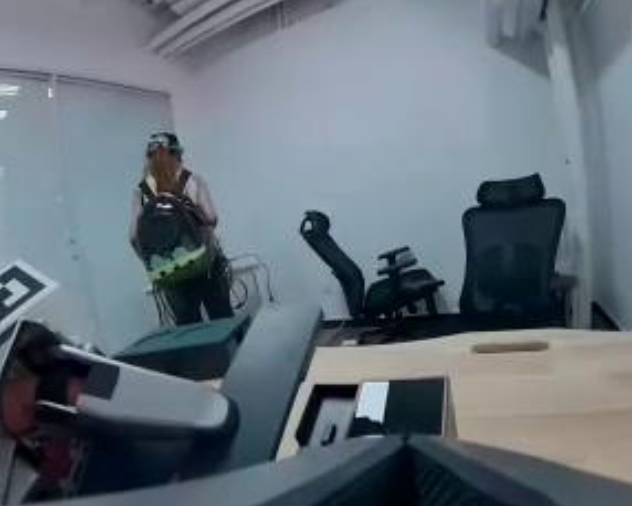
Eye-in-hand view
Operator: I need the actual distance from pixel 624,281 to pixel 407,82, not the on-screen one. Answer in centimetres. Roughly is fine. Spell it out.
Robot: One hundred eighty-five centimetres.
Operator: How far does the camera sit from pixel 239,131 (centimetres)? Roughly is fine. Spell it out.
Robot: Two hundred eighty-four centimetres.
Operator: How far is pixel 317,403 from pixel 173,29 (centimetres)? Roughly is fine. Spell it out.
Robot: Three hundred sixteen centimetres.
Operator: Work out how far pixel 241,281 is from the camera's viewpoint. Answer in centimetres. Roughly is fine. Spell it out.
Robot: Two hundred thirty-two centimetres.
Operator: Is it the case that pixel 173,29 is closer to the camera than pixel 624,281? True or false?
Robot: False.
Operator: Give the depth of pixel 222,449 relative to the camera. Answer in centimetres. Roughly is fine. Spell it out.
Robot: Sixteen centimetres.
